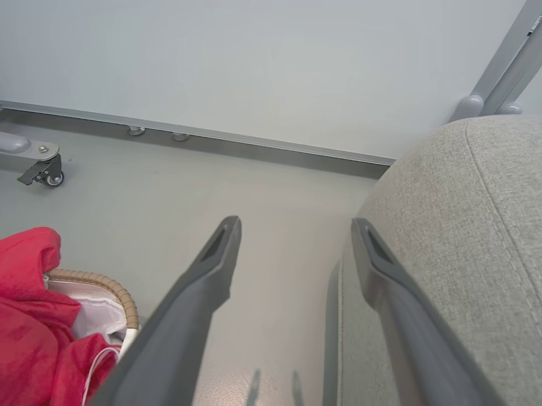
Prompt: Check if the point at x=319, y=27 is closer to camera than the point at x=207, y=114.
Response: Yes.

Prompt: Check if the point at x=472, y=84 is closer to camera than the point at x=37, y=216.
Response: Yes.

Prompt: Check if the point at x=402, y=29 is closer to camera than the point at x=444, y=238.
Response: No.

